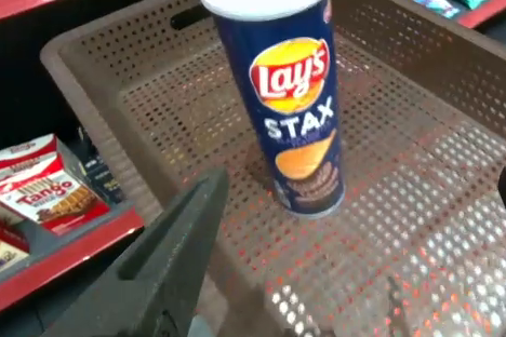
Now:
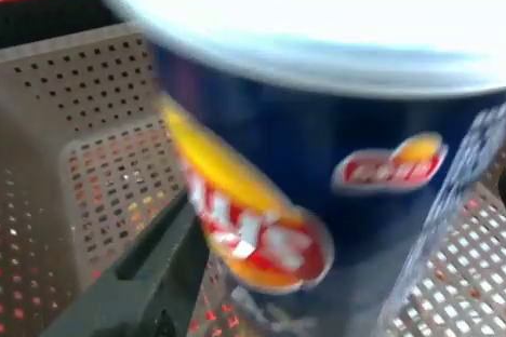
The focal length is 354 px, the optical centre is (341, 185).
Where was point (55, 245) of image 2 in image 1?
[138, 144]
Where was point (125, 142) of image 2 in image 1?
[157, 85]
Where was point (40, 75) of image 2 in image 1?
[96, 44]
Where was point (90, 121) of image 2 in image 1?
[130, 74]
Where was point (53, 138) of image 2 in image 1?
[110, 88]
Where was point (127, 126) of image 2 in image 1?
[154, 76]
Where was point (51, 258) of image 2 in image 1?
[140, 148]
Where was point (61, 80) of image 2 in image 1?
[109, 47]
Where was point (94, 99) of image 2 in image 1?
[131, 58]
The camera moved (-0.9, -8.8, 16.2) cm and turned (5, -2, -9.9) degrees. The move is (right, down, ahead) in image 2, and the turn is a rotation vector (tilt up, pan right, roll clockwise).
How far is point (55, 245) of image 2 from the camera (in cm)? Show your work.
In image 1: (138, 144)
Lens distortion: small
Corrected for the turn = (138, 144) rotated by (-5, 2, 9.9) degrees = (163, 143)
Shift in x = 163 - 55 = 108 px
Pixels from centre = 163 - 341 = -178 px
Depth = (focal length * move right - pixels from centre * move ahead) / shift = (354 * (-0.9) - (-178) * 16.2) / 108 = (-318.6 - (-2883.6)) / 108 = 2565 / 108 = 23.8 cm
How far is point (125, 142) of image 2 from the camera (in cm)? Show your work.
In image 1: (157, 85)
Lens distortion: small
Corrected for the turn = (157, 85) rotated by (-5, 2, 9.9) degrees = (193, 91)
Shift in x = 193 - 125 = 68 px
Pixels from centre = 193 - 341 = -148 px
Depth = (focal length * move right - pixels from centre * move ahead) / shift = (354 * (-0.9) - (-148) * 16.2) / 68 = (-318.6 - (-2397.6)) / 68 = 2079 / 68 = 30.6 cm
